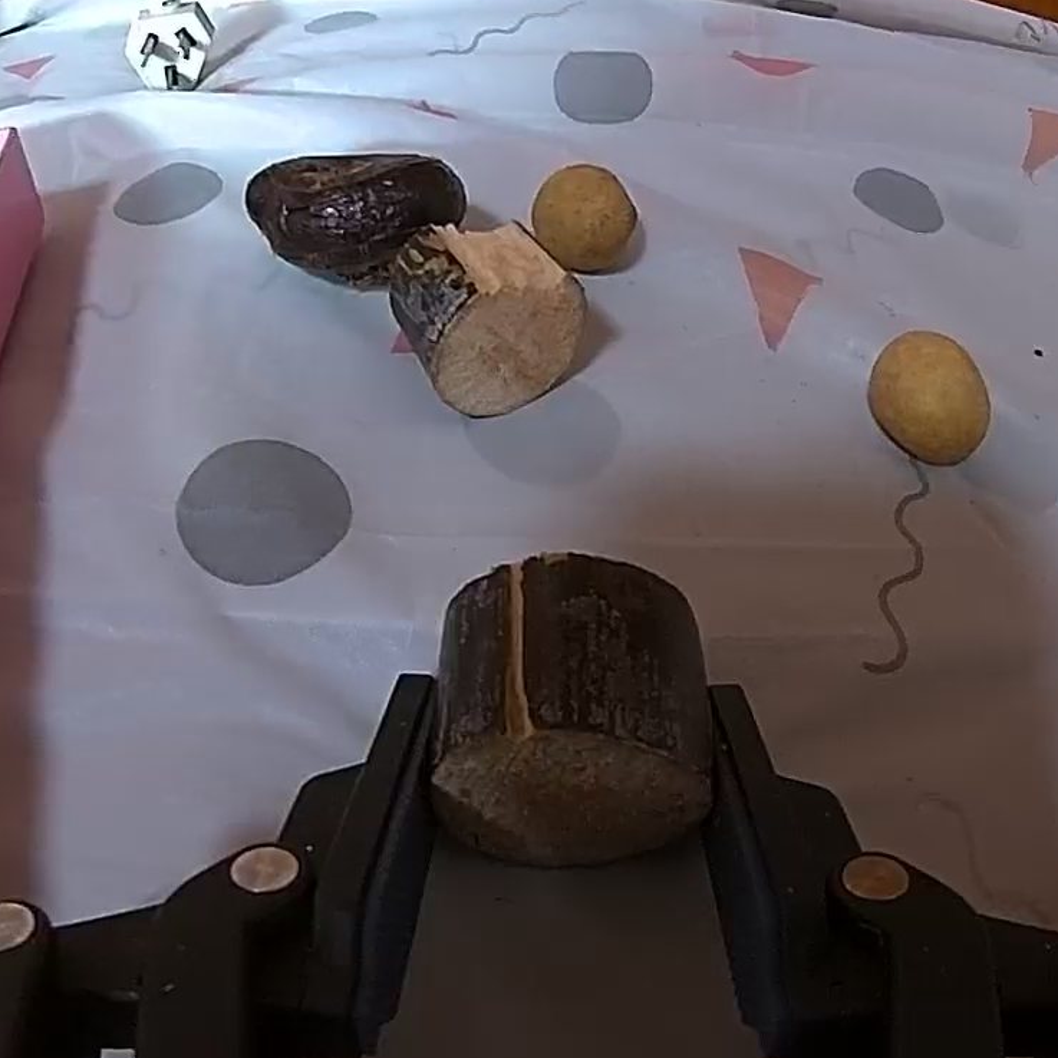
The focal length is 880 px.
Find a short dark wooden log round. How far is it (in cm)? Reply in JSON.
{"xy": [570, 708], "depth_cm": 9.2}
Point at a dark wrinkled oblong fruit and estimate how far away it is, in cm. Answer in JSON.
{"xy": [355, 203], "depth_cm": 17.4}
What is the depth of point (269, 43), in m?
0.305
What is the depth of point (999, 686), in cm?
13.6
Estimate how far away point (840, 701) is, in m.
0.132
